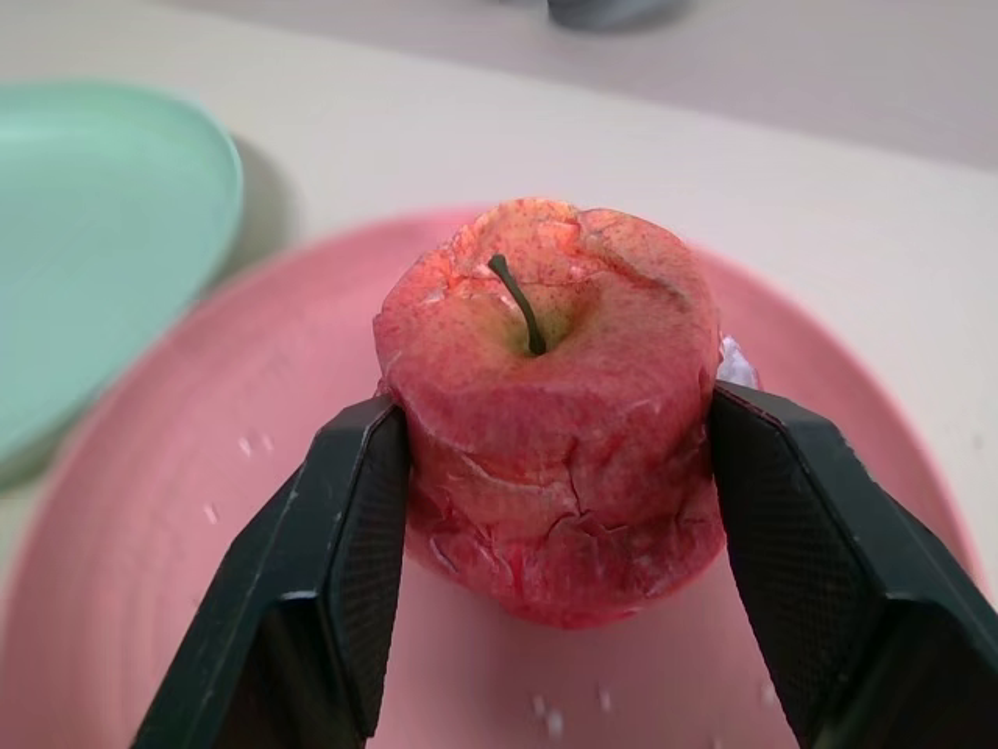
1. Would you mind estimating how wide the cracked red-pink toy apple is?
That'd be about 0.045 meters.
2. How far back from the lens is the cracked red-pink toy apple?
Maybe 0.087 meters.
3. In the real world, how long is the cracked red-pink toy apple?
It's 0.072 meters long.
